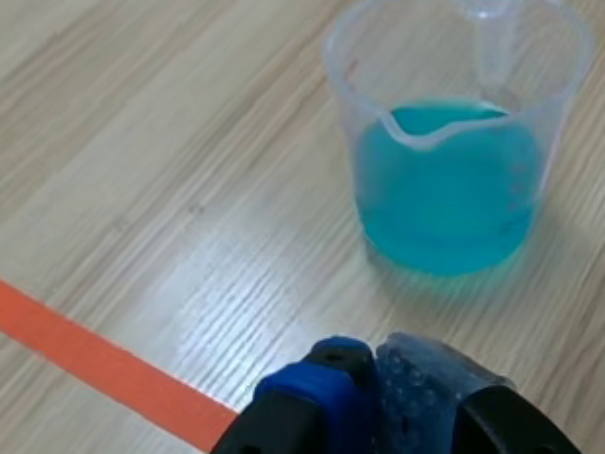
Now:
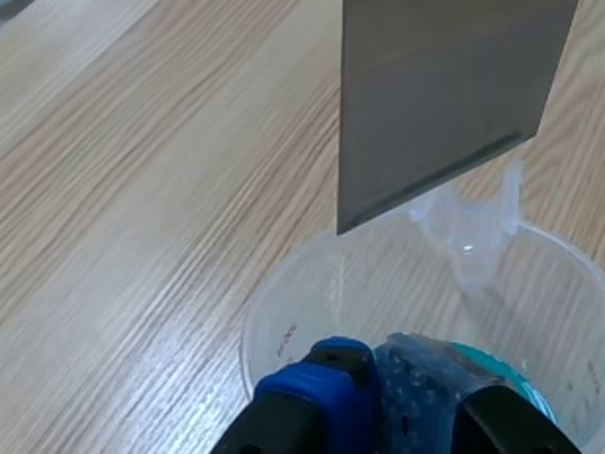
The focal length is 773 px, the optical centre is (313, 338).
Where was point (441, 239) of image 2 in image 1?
[467, 7]
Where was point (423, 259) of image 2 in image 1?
[452, 22]
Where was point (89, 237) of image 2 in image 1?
[189, 48]
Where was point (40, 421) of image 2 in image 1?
[154, 167]
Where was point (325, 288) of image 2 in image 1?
[380, 38]
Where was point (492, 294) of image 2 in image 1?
[500, 51]
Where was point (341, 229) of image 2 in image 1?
out of view
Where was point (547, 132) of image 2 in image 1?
out of view
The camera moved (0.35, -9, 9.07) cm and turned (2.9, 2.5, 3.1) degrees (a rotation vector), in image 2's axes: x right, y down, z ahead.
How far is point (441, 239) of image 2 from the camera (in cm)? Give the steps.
Match in image 1: (467, 7)
Lens distortion: small
Corrected for the turn = (467, 7) rotated by (-2.9, -2.5, -3.1) degrees = (413, 48)
Parallax in y = 48 - 239 = -191 px
Pixels from centre = 48 - 338 = -290 px
Depth = (focal length · move down - pixels from centre · move ahead) / parallax = (773 · (-9) - (-290) · 9.07) / (-191) = (-6957 - (-2630.3)) / (-191) = -4326.7 / (-191) = 22.7 cm
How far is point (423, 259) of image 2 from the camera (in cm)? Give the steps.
Match in image 1: (452, 22)
Lens distortion: small
Corrected for the turn = (452, 22) rotated by (-2.9, -2.5, -3.1) degrees = (399, 63)
Parallax in y = 63 - 259 = -196 px
Pixels from centre = 63 - 338 = -275 px
Depth = (focal length · move down - pixels from centre · move ahead) / parallax = (773 · (-9) - (-275) · 9.07) / (-196) = (-6957 - (-2494.25)) / (-196) = -4462.75 / (-196) = 22.8 cm
